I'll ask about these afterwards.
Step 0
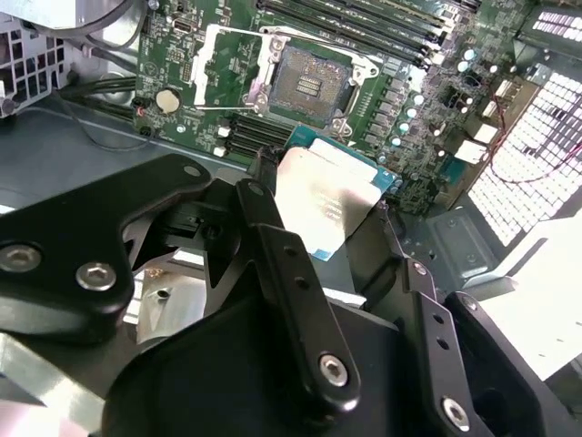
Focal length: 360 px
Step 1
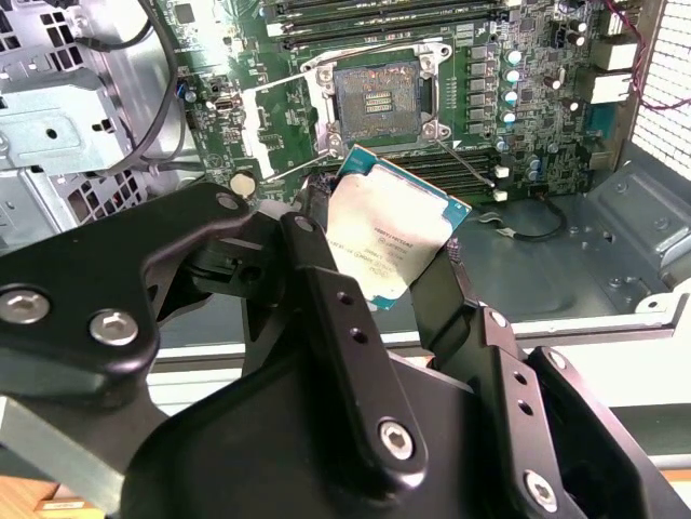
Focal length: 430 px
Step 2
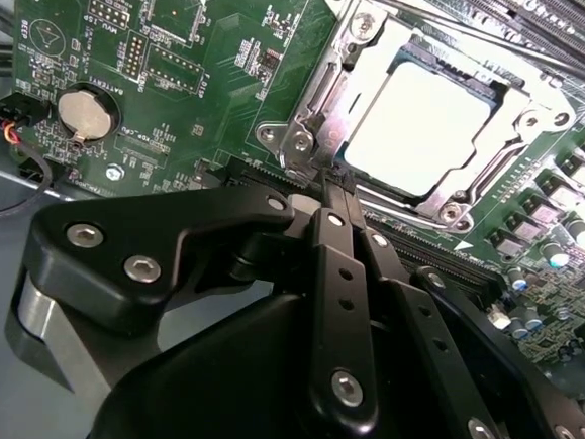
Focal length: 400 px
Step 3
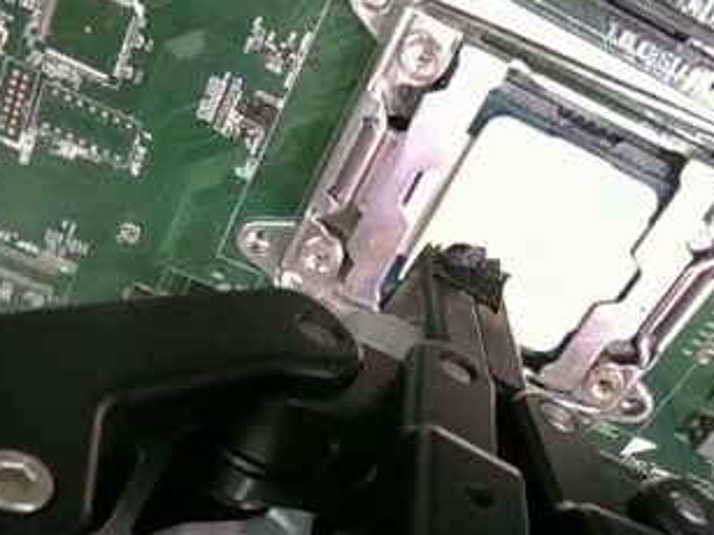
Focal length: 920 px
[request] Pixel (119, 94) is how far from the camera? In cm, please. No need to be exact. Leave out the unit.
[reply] 19
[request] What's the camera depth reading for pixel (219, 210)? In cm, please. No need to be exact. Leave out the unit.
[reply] 20
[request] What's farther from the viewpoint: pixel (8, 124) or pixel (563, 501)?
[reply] pixel (8, 124)
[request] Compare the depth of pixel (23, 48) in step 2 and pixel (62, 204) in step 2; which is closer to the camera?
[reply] pixel (62, 204) in step 2
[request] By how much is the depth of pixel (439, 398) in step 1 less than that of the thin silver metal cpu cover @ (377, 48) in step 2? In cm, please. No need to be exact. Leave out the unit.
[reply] 4
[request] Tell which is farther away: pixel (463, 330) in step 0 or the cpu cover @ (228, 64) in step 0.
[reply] cpu cover @ (228, 64) in step 0
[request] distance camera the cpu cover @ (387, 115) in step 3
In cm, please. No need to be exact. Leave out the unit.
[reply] 18
